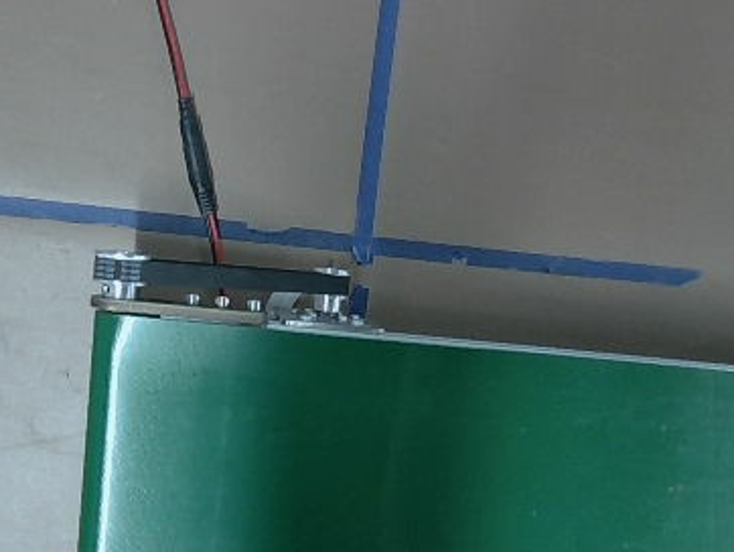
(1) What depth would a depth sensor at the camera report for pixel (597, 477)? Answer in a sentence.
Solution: The z-distance from the camera to pixel (597, 477) is 46.1 cm.
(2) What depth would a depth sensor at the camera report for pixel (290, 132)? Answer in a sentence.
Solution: The z-distance from the camera to pixel (290, 132) is 50.0 cm.
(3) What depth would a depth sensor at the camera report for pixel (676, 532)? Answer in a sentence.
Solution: The z-distance from the camera to pixel (676, 532) is 46.7 cm.
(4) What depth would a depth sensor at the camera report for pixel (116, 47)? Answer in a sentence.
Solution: The z-distance from the camera to pixel (116, 47) is 48.4 cm.
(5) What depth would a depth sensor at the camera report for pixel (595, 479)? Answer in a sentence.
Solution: The z-distance from the camera to pixel (595, 479) is 46.1 cm.
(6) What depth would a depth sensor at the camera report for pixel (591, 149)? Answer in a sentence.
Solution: The z-distance from the camera to pixel (591, 149) is 52.3 cm.
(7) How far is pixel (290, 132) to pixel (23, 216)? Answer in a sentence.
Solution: The 3D distance between pixel (290, 132) and pixel (23, 216) comes to 14.7 cm.
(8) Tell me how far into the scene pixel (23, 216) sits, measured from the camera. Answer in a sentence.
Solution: The camera is separated from pixel (23, 216) by 48.3 cm.
